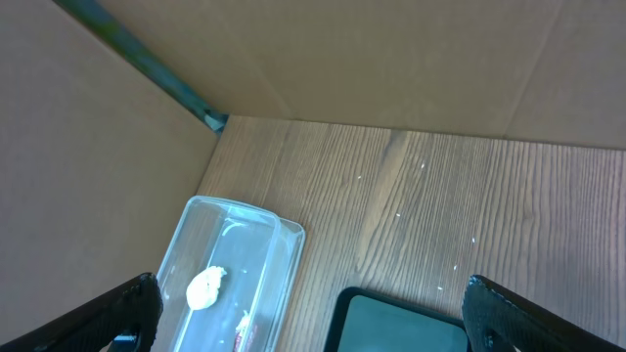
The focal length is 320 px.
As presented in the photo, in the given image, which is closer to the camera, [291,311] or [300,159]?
[291,311]

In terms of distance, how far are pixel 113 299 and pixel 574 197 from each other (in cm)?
54.5

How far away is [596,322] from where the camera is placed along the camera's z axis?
379mm

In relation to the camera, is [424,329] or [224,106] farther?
[224,106]

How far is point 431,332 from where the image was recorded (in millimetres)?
427

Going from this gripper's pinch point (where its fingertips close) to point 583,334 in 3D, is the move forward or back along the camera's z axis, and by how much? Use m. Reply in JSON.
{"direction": "back", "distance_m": 0.035}

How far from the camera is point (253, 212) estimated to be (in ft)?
1.66

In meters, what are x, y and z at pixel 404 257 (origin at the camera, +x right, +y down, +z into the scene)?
(0.143, 0.126, 0.482)

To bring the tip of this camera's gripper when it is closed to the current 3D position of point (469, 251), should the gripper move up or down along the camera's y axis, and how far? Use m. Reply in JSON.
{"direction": "down", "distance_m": 0.076}

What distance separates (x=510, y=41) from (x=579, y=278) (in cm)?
31.0

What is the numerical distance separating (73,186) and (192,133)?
243mm

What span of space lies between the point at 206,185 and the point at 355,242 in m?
0.35

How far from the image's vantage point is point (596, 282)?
392 mm

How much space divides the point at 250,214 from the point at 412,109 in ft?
1.04

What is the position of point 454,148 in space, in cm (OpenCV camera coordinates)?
(23.6, -4.3, 51.7)

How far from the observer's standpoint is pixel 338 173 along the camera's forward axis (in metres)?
0.58

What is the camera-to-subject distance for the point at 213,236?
601 millimetres

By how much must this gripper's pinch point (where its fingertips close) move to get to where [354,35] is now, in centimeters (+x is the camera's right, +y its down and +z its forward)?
(5.4, -20.4, 29.0)

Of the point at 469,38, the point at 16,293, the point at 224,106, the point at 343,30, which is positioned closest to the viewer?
the point at 469,38

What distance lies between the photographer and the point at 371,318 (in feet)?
1.51

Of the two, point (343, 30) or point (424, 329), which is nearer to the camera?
point (343, 30)

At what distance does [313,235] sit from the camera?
0.55 metres

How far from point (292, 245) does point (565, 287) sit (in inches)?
15.06

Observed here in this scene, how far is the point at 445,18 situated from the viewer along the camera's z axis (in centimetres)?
32.3

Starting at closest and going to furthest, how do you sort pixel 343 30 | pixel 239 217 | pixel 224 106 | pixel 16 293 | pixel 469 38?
pixel 469 38 → pixel 343 30 → pixel 16 293 → pixel 239 217 → pixel 224 106

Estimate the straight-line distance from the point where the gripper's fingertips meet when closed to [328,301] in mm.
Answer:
437

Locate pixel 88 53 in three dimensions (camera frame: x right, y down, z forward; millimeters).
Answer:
(-323, -177, 458)
